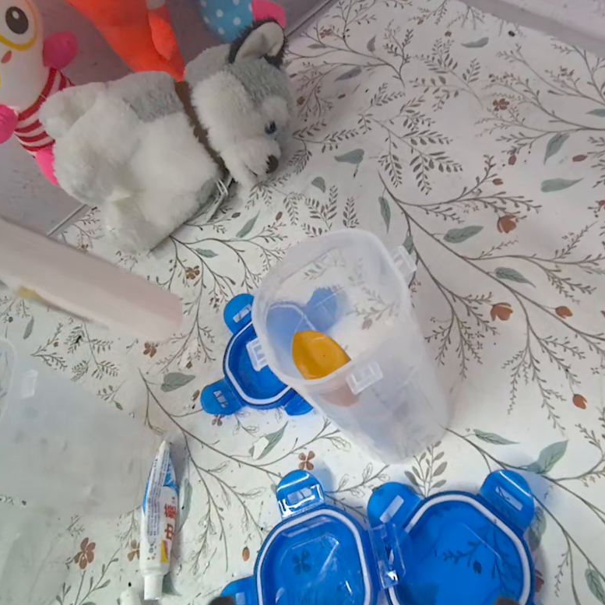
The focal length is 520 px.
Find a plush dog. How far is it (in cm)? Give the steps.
Pixel: (153, 136)
Opposite edges: (60, 185), (289, 105)
Size in the image = sqrt((289 - 60)^2 + (185 - 105)^2) = 243 px
Actual size: about 21.0 cm
Depth = focal length * actual size / size in the image = 520 * 21.0 / 243 = 44.9 cm
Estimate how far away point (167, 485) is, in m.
0.388
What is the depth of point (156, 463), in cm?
38.7
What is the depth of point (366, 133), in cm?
51.4
